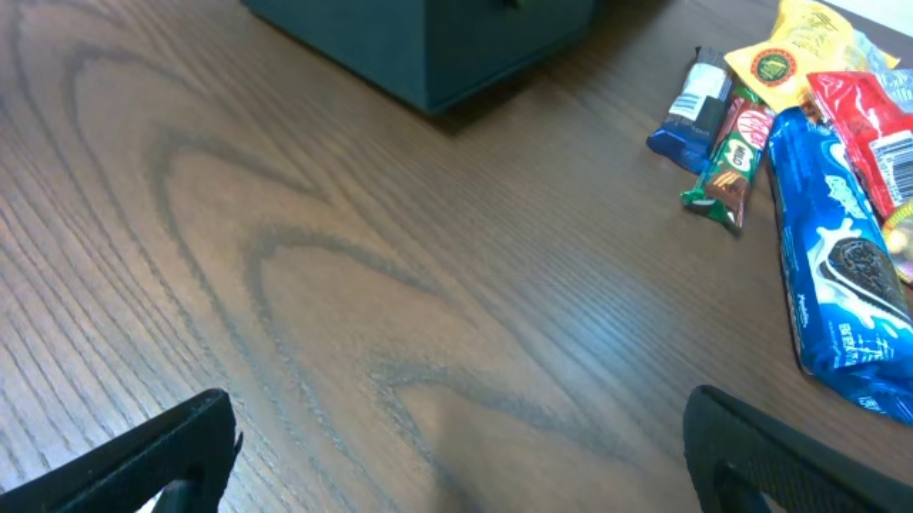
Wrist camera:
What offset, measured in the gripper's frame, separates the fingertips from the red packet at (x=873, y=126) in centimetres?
Roughly 26.3 centimetres to the right, 2.5 centimetres up and 22.6 centimetres forward.

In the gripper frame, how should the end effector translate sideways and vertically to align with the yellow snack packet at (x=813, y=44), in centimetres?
To center the yellow snack packet at (x=813, y=44) on the tool axis, the gripper moves 26.2 centimetres to the right and 7.2 centimetres up.

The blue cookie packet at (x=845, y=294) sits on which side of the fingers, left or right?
For the blue cookie packet at (x=845, y=294), it's right.

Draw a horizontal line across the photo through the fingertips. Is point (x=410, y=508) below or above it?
In the photo, point (x=410, y=508) is below the fingertips.

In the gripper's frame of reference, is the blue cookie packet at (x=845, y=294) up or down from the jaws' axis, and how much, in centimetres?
For the arm to point straight at the blue cookie packet at (x=845, y=294), its up/down shift in the gripper frame is 3.1 centimetres down.

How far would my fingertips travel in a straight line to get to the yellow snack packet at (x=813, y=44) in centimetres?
Looks like 40.3 centimetres.

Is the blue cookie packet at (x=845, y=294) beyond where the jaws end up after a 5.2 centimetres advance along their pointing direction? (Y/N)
Y

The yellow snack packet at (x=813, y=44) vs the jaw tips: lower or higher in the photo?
In the photo, the yellow snack packet at (x=813, y=44) appears higher than the jaw tips.

